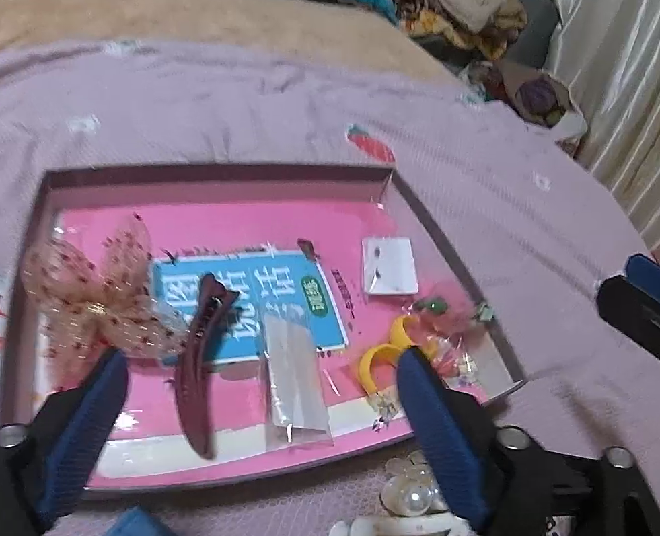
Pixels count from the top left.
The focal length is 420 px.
1. Which of these two is further from the camera: the sheer bow at pixel (96, 309), the earring card at pixel (389, 266)?
The earring card
2. Which of these two is further from the camera: the pink pom-pom at pixel (449, 309), pixel (161, 352)?
The pink pom-pom at pixel (449, 309)
3. Which of these two is further from the camera: pixel (540, 264), pixel (342, 343)?
Pixel (540, 264)
4. Which of these two is further from the camera: pixel (189, 444), pixel (484, 289)?
Pixel (484, 289)
5. Which of these two is further from the camera: pixel (233, 143), pixel (311, 284)?
Pixel (233, 143)
6. Where along the depth axis is the shallow dark-rimmed tray at pixel (207, 174), counting from the camera?
30.8 centimeters
